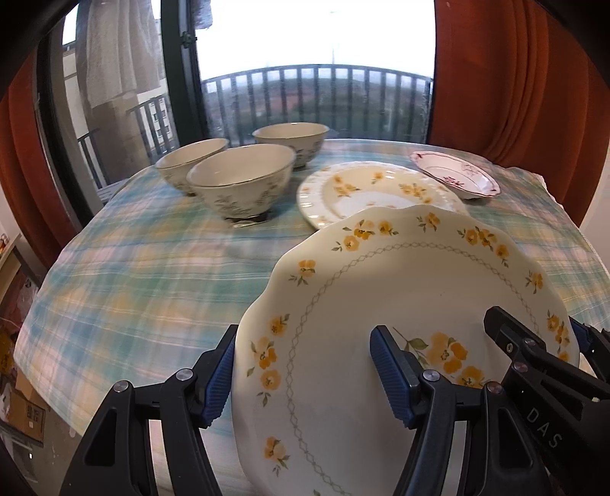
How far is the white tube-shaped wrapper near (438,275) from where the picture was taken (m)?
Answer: Not in this picture.
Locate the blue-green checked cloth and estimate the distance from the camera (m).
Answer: (153,275), 0.222 metres
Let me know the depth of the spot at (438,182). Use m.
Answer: 0.279 metres.
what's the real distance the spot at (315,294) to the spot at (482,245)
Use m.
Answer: 0.125 metres.
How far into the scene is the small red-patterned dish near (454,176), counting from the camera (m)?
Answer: 0.363 metres.
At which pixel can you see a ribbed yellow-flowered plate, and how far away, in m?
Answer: (343,198), 0.288 metres
